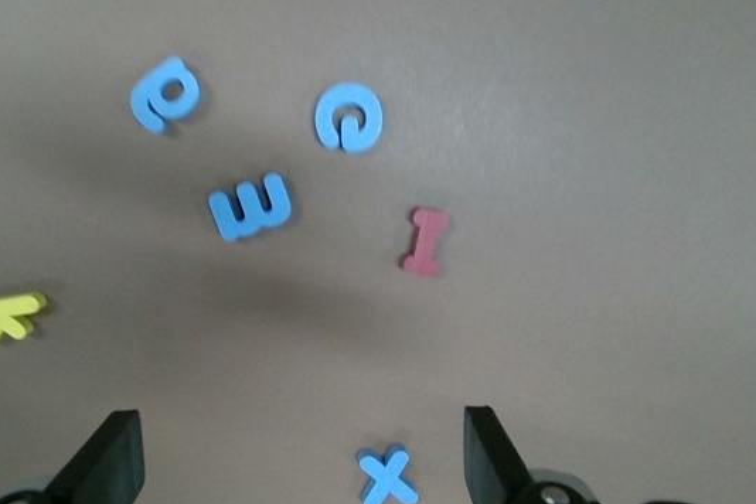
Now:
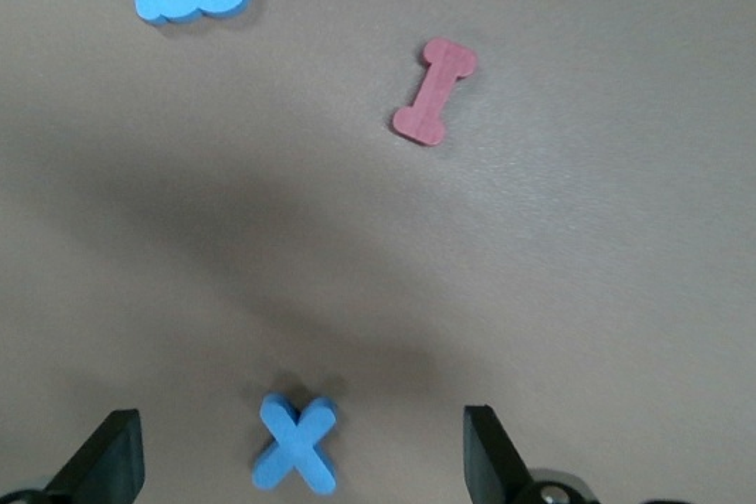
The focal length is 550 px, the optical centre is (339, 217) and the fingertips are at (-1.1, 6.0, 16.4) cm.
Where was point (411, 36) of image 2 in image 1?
[401, 210]
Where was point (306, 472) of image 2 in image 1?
[398, 493]
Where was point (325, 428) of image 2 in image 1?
[404, 463]
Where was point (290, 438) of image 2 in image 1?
[382, 474]
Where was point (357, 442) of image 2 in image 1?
[427, 467]
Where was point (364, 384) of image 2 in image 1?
[423, 430]
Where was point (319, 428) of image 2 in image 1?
[399, 464]
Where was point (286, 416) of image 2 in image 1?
[376, 462]
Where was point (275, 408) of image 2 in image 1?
[368, 458]
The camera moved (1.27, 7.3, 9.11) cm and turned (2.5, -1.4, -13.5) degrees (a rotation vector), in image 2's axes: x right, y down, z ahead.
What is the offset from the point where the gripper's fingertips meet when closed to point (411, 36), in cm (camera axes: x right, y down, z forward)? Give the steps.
In image 1: (401, 210)
Lens distortion: small
Corrected for the turn = (401, 210) rotated by (-2.5, 1.4, 13.5) degrees = (412, 250)
Disparity in y = 250 − 36 = 214 px
Pixels from centre = 250 − 217 = 33 px
Depth = (focal length × move down − pixels from centre × move ahead) ÷ disparity = (550 × 7.3 − 33 × 9.11) ÷ 214 = (4015 − 300.63) ÷ 214 = 3714.37 ÷ 214 = 17.4 cm
Right of the camera = (x − centre x) × depth ÷ focal length = (411 − 339) × 17.4 ÷ 550 = 2.3 cm
Down from the camera = (y − centre y) × depth ÷ focal length = (36 − 217) × 17.4 ÷ 550 = -5.7 cm
Offset = (right, down, depth) − fingertips = (2.3, -5.7, 17.4) − (-1.1, 6.0, 16.4) = (3.4, -11.7, 1.0) cm
If I closed now, would that point be between the fingertips? no
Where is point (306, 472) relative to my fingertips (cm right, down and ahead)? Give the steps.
In image 1: (398, 493)
Lens distortion: small
Corrected for the turn = (398, 493) rotated by (-2.5, 1.4, 13.5) degrees = (342, 532)
Disparity in y = 532 − 472 = 60 px
Pixels from centre = 532 − 217 = 315 px
Depth = (focal length × move down − pixels from centre × move ahead) ÷ disparity = (550 × 7.3 − 315 × 9.11) ÷ 60 = (4015 − 2869.65) ÷ 60 = 1145.35 ÷ 60 = 19.1 cm
Right of the camera = (x − centre x) × depth ÷ focal length = (306 − 339) × 19.1 ÷ 550 = -1.1 cm
Down from the camera = (y − centre y) × depth ÷ focal length = (472 − 217) × 19.1 ÷ 550 = 8.9 cm
Offset = (right, down, depth) − fingertips = (-1.1, 8.9, 19.1) − (-1.1, 6.0, 16.4) = (0.0, 2.9, 2.7) cm
If I closed now, would that point be between the fingertips? no
